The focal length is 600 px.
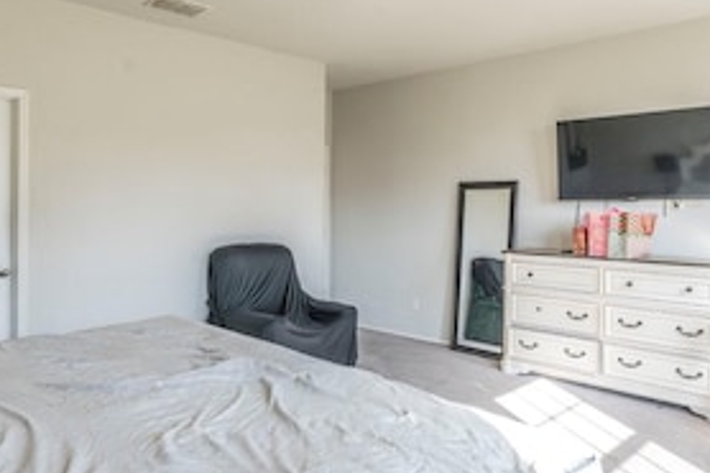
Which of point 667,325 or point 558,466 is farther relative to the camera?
point 667,325

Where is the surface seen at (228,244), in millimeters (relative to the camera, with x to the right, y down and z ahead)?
(-1008, 61, 4579)

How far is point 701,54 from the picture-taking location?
427cm

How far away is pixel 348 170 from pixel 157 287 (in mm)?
2864

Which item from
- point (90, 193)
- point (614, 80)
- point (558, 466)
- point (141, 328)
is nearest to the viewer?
point (558, 466)

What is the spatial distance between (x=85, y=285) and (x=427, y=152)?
11.0ft

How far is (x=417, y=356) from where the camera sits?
513 centimetres

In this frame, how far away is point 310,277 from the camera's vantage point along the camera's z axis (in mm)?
5180

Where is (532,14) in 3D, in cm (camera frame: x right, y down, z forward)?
(114, -147, 408)

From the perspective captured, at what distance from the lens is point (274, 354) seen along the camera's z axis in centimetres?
225

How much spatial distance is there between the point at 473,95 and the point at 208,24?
2.46 m

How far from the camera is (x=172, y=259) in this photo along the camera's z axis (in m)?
4.22

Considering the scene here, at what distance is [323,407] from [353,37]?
3482 mm

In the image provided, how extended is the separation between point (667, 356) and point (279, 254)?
274cm

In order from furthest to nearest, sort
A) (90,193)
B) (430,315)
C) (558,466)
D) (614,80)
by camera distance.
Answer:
(430,315), (614,80), (90,193), (558,466)

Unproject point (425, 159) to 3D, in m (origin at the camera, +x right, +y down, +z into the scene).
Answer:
(0.63, -0.73, 5.79)

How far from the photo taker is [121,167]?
3932mm

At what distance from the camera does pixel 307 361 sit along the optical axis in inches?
83.5

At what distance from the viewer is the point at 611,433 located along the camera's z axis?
3533mm

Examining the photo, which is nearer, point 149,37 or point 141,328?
point 141,328

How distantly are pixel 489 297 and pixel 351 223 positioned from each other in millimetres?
1766

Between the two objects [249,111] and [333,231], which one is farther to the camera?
[333,231]

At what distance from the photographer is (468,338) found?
5.38 m
